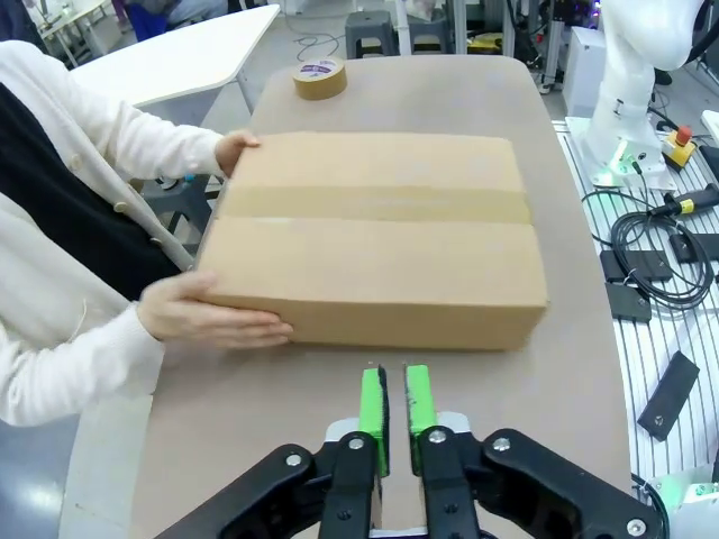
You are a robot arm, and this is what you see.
Work out how far the point at (11, 258) is from the camera's viewpoint. In millimeters, please. No need to be exact. Leave out the unit. 354
Order the point at (644, 361) and the point at (256, 454) by distance to the camera: which is closest? point at (256, 454)
Estimate how far from the lens the point at (110, 484) is. In millimeters, please. No need to be exact. Leave out the unit. 1230
Can you tell if the point at (498, 27) is more than 1000 mm away from the camera? (yes/no) Yes
Estimate the camera's range to the point at (87, 492). In millimeters, please. No need to be exact. Leave out the unit. 1214
What distance separates the point at (576, 313) from the camera, in millimeters? No need to be exact. Leave out the unit. 462
